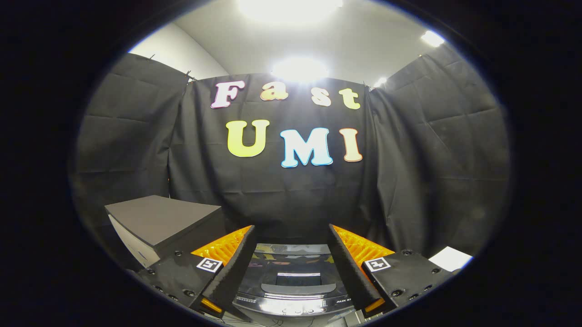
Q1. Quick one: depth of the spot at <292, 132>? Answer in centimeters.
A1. 106.5 cm.

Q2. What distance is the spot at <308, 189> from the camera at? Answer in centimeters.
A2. 102.9 cm.

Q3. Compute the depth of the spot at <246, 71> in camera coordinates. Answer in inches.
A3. 90.6 in.

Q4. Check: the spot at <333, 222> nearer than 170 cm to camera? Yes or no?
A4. Yes.

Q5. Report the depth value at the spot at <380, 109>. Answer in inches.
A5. 42.7 in.

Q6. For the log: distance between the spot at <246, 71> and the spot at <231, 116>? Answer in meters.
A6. 2.301 m.

